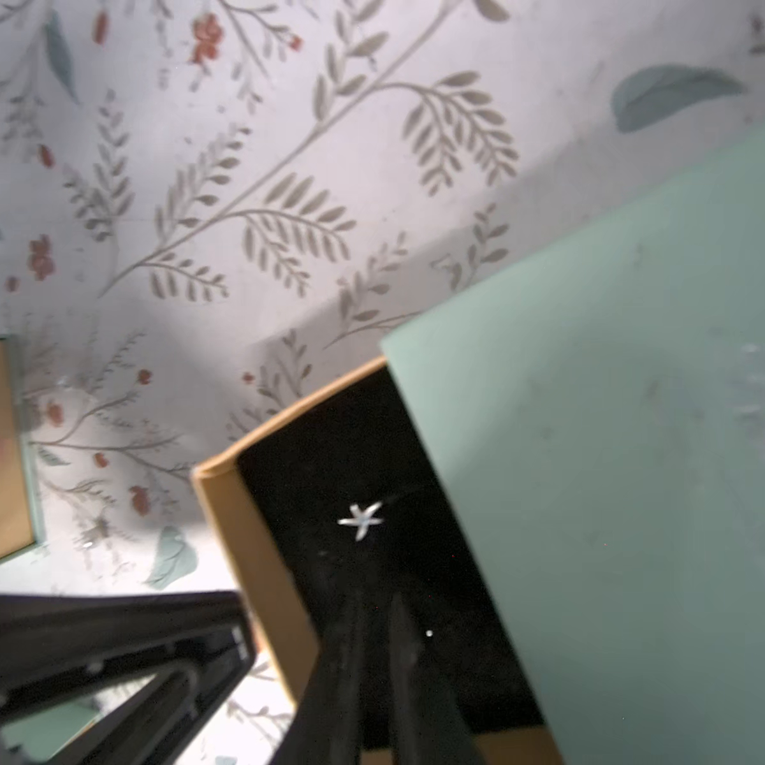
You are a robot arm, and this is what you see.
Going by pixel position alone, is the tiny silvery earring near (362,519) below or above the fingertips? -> above
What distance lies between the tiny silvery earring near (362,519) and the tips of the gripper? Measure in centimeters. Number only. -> 2.9
